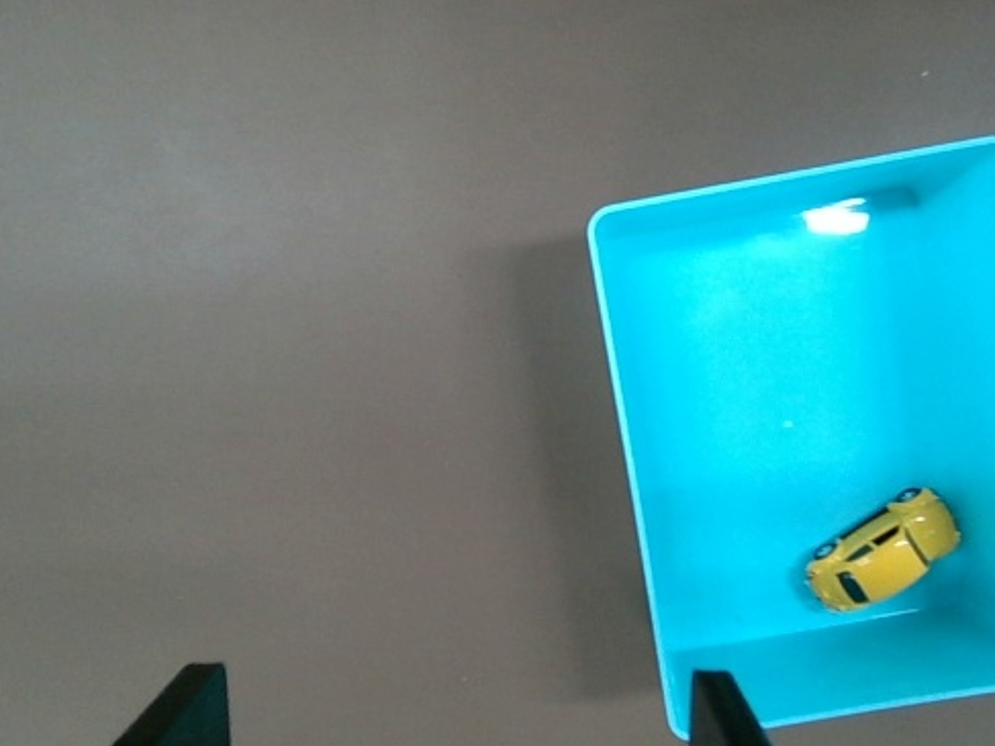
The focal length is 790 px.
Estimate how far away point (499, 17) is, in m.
0.52
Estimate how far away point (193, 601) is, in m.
0.57
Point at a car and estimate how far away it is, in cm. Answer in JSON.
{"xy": [881, 546], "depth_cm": 52.0}
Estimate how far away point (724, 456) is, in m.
0.55
